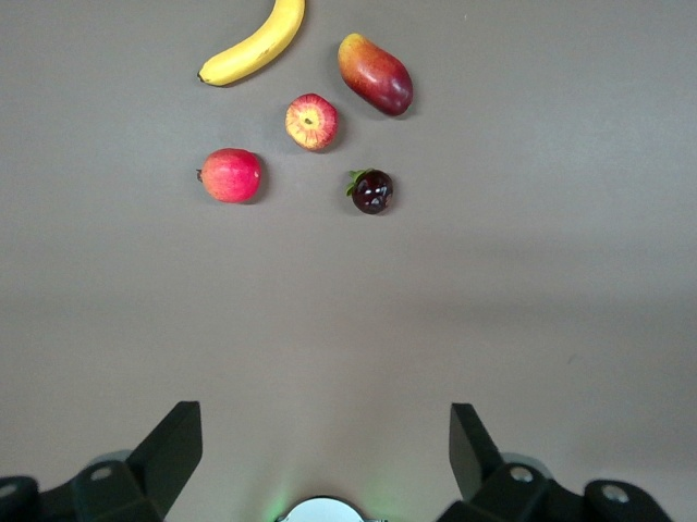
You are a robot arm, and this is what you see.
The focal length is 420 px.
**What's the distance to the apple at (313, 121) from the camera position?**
roughly 54.7 cm

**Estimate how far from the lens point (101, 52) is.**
roughly 60.3 cm

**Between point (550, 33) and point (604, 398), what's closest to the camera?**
point (550, 33)

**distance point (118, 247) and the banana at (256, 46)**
roughly 36.9 cm

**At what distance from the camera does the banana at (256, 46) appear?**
roughly 55.7 cm

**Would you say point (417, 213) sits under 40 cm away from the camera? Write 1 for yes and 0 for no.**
0

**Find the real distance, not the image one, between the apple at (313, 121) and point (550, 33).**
roughly 34.9 cm

